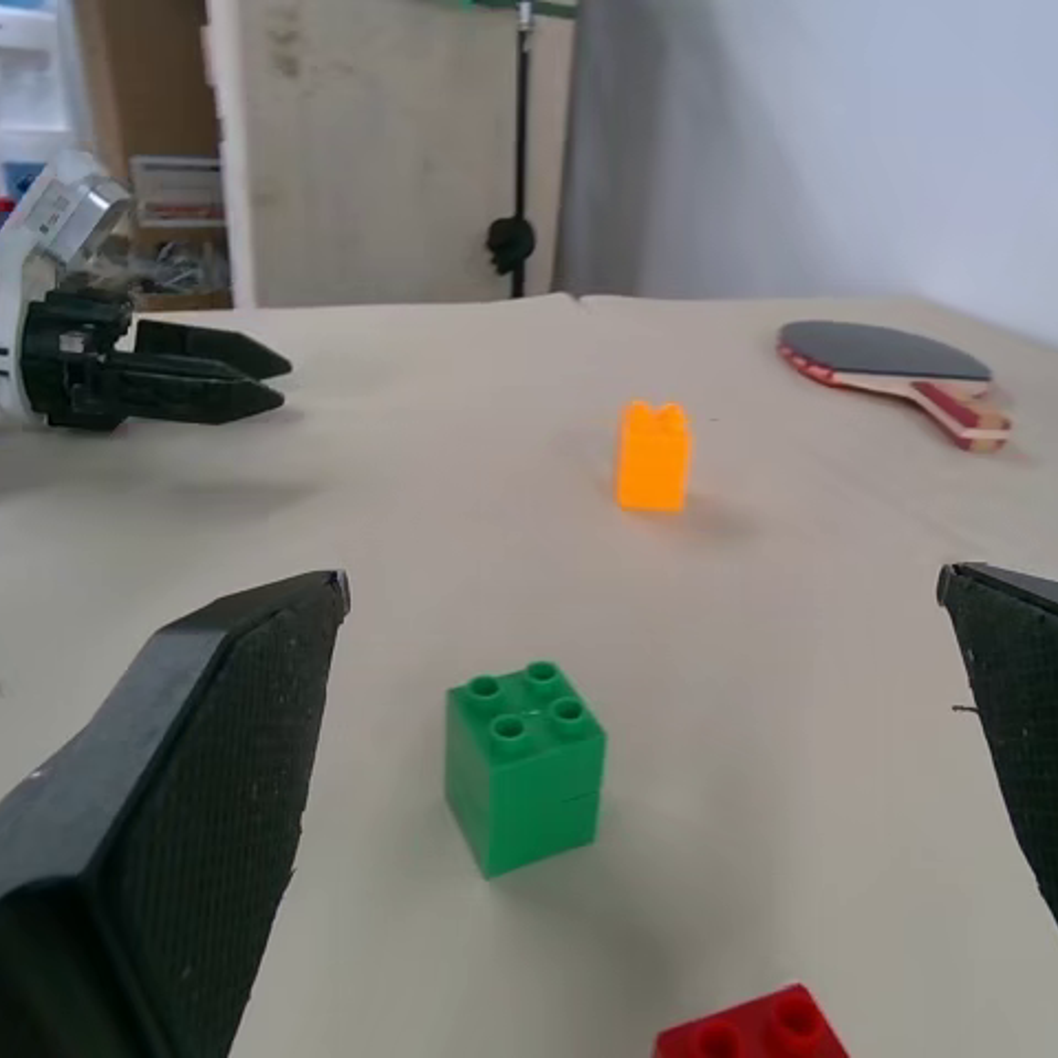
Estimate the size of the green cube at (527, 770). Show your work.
Real size ≈ 4.9 cm
Edges: (493, 675), (556, 852)
Size in pixels = √((556 − 493)² + (852 − 675)²) = 188 px
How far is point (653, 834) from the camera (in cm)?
23.7
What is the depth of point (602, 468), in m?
0.440
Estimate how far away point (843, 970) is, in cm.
20.5
